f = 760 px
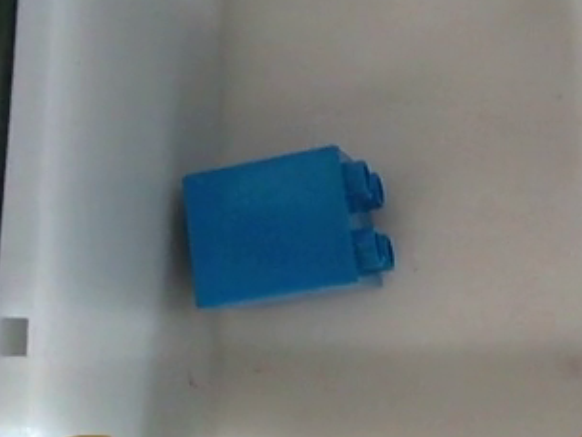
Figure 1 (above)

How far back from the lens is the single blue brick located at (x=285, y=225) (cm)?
~17.1 cm

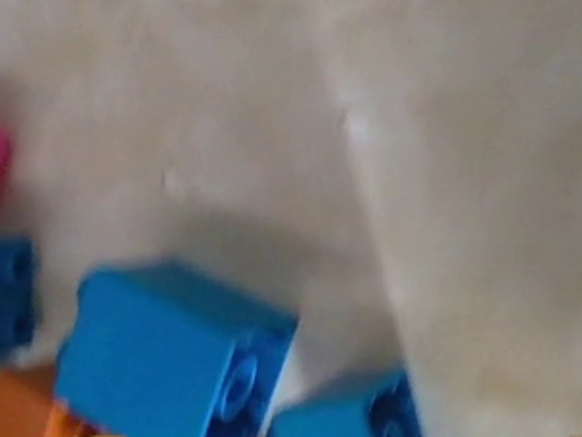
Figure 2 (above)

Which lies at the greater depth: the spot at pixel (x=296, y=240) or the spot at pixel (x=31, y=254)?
the spot at pixel (x=31, y=254)

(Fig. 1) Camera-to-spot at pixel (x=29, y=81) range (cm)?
~14.5 cm

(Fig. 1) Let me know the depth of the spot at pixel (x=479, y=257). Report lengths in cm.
~19.0 cm

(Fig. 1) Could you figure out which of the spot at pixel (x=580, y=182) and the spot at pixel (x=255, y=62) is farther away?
the spot at pixel (x=255, y=62)

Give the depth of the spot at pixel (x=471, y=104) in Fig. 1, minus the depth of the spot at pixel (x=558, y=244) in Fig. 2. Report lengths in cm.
3.9 cm

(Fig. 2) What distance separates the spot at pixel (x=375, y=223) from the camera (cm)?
~17.3 cm

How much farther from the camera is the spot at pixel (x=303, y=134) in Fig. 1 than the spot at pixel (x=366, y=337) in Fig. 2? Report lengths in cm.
3.4 cm

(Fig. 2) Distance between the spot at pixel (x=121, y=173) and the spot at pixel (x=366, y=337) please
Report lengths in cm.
~7.9 cm

